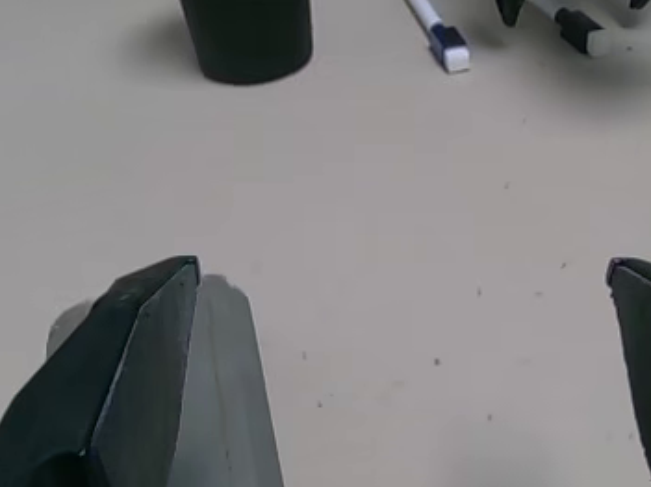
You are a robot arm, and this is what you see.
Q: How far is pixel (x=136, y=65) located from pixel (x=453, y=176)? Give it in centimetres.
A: Around 20.2 centimetres.
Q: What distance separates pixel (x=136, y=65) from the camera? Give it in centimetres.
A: Approximately 39.6 centimetres.
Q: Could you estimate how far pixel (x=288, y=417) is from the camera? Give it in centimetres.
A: Roughly 20.5 centimetres.
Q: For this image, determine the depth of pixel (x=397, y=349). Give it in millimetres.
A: About 219 millimetres from the camera.
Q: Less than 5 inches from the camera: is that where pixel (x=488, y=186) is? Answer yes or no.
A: No
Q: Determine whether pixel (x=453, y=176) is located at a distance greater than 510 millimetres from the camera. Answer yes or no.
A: No
